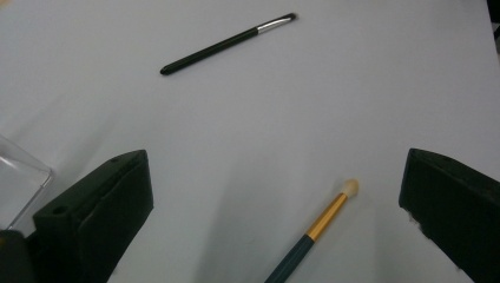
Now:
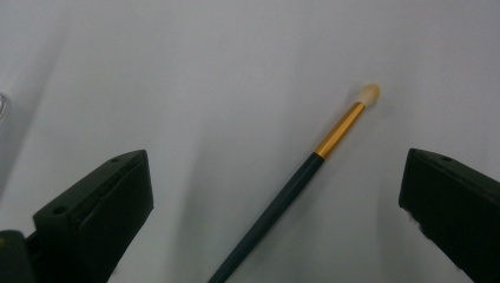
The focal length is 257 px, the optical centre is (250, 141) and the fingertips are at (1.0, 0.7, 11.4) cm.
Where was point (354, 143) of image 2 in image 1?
[340, 228]
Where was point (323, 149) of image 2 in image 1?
[313, 231]
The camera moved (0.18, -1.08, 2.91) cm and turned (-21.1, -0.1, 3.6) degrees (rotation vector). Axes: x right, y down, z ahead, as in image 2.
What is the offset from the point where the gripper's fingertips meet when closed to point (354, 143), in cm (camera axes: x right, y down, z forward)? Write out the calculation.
Same point in image 1: (340, 228)
Lens distortion: small
Without the rotation = (340, 228) rotated by (21.1, 0.1, -3.6) degrees = (338, 125)
Disparity in y = 125 − 143 = -18 px
Pixels from centre = 125 − 141 = -16 px
Depth = (focal length × move down − pixels from centre × move ahead) / disparity = (257 × (-1.08) − (-16) × 2.91) / (-18) = (-277.56 − (-46.56)) / (-18) = -231 / (-18) = 12.8 cm
Right of the camera = (x − centre x) × depth / focal length = (354 − 250) × 12.8 / 257 = 5.2 cm
Down from the camera = (y − centre y) × depth / focal length = (143 − 141) × 12.8 / 257 = 0.1 cm
Offset = (right, down, depth) − fingertips = (5.2, 0.1, 12.8) − (1.0, 0.7, 11.4) = (4.2, -0.6, 1.4) cm
Between the fingers? no
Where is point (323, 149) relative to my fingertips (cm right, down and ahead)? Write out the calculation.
Same point in image 1: (313, 231)
Lens distortion: small
Without the rotation = (313, 231) rotated by (21.1, 0.1, -3.6) degrees = (312, 129)
Disparity in y = 129 − 149 = -20 px
Pixels from centre = 129 − 141 = -12 px
Depth = (focal length × move down − pixels from centre × move ahead) / disparity = (257 × (-1.08) − (-12) × 2.91) / (-20) = (-277.56 − (-34.92)) / (-20) = -242.64 / (-20) = 12.1 cm
Right of the camera = (x − centre x) × depth / focal length = (323 − 250) × 12.1 / 257 = 3.4 cm
Down from the camera = (y − centre y) × depth / focal length = (149 − 141) × 12.1 / 257 = 0.4 cm
Offset = (right, down, depth) − fingertips = (3.4, 0.4, 12.1) − (1.0, 0.7, 11.4) = (2.4, -0.3, 0.7) cm
Between the fingers? maybe
